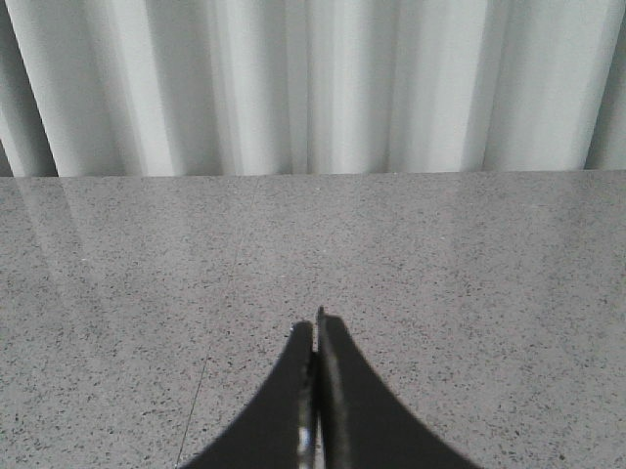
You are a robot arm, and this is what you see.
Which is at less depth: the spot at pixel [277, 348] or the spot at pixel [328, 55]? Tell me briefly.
The spot at pixel [277, 348], I think.

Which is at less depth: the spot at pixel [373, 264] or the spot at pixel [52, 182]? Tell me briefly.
The spot at pixel [373, 264], I think.

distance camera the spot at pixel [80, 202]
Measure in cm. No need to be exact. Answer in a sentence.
That's 60cm.

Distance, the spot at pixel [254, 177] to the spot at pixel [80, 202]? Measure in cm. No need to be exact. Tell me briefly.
Close to 22cm.

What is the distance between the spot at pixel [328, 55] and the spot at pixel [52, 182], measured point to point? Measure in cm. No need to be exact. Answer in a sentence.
I get 40cm.

